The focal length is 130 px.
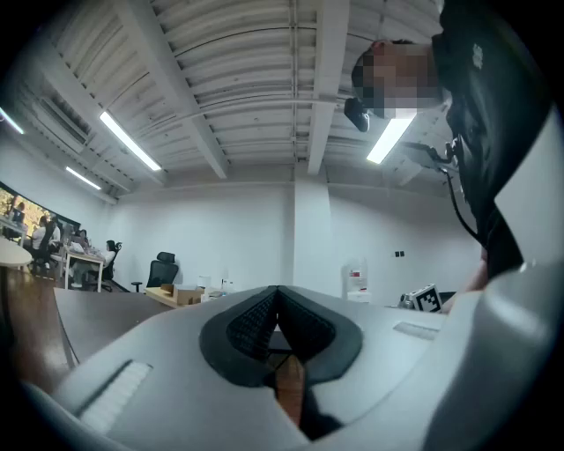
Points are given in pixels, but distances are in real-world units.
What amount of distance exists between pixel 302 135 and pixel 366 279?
2084 mm

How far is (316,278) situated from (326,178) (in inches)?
59.19

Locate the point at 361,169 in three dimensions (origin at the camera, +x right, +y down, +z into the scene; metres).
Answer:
(1.533, -1.009, 2.096)

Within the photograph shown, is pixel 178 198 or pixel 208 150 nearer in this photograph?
pixel 208 150

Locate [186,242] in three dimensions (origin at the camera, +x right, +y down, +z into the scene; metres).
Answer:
(-1.583, 0.318, 2.005)

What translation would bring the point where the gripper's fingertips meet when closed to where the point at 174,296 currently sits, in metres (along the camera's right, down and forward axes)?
(-0.965, 0.611, 0.830)

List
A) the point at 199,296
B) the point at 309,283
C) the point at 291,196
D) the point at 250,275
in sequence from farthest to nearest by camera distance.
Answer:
the point at 291,196
the point at 250,275
the point at 309,283
the point at 199,296

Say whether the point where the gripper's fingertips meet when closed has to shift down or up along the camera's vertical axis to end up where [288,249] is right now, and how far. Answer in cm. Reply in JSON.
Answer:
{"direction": "down", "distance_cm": 31.5}

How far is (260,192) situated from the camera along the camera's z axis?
2.174 m

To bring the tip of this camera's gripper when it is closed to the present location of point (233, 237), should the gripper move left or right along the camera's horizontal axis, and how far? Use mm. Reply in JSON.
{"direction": "left", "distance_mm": 694}

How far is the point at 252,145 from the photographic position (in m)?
1.876

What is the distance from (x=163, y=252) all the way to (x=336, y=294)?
273.3 centimetres

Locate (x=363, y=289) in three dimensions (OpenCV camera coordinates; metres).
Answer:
(1.031, 0.790, 1.346)

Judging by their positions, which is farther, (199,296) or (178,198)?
(178,198)

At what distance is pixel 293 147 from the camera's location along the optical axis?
1.849 m

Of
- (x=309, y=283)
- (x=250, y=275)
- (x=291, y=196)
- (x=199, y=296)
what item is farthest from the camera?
(x=291, y=196)

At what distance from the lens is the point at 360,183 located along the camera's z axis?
2.020 m

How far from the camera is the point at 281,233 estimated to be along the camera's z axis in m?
1.953

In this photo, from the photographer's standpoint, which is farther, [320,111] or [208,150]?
[208,150]

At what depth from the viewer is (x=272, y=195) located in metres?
2.145

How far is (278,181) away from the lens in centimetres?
212.6

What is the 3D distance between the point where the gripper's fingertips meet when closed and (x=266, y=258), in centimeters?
181.6

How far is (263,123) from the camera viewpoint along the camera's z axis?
1.508 meters

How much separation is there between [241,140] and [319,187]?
1382 millimetres

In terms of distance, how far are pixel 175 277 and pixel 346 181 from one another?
334.1cm

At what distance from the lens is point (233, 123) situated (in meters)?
1.498

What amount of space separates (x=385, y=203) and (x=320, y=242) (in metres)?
1.475
